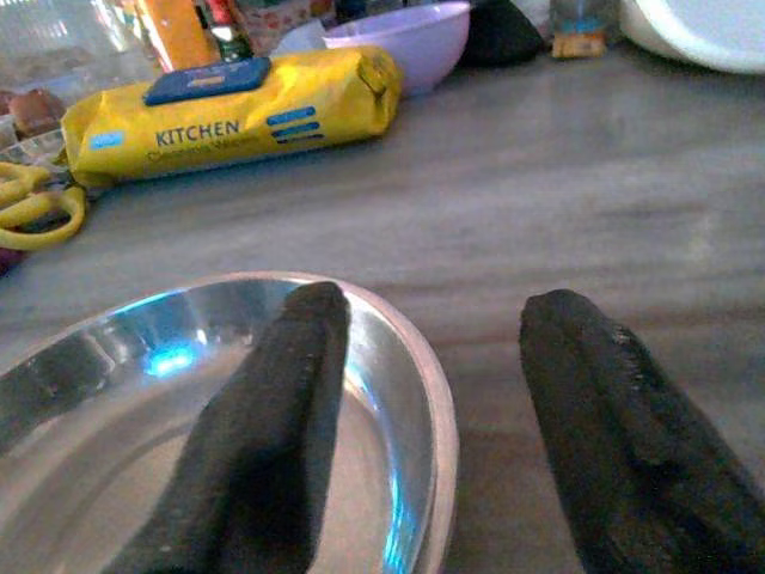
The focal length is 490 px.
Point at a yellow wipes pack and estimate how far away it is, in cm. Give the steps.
Position in the image: (234, 114)
Opposite edges: (64, 143), (401, 82)
Span in pixels = √((401 − 64)² + (143 − 82)²) = 342 px
Physical span ≈ 24.6 cm
Depth = focal length × physical span / span in pixels = 490 × 24.6 / 342 = 35.2 cm
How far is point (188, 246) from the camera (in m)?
0.277
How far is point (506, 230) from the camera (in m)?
0.225
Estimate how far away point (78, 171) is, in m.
0.350
